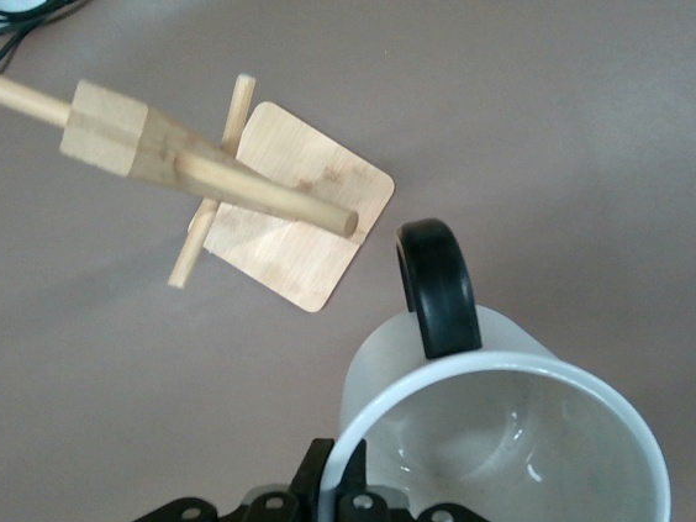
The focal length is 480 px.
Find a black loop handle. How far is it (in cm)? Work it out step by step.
Position in the image: (438, 290)
Endpoints: (424, 220), (450, 353)
Apparent size = √((450 − 424)² + (353 − 220)²) = 136 px
Physical size ≈ 3.9 cm
Depth = focal length × physical size / apparent size = 480 × 3.9 / 136 = 13.8 cm
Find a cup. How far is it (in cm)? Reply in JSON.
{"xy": [472, 418], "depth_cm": 20.8}
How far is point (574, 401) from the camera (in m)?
0.166
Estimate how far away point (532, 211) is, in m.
0.489
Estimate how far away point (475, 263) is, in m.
0.496
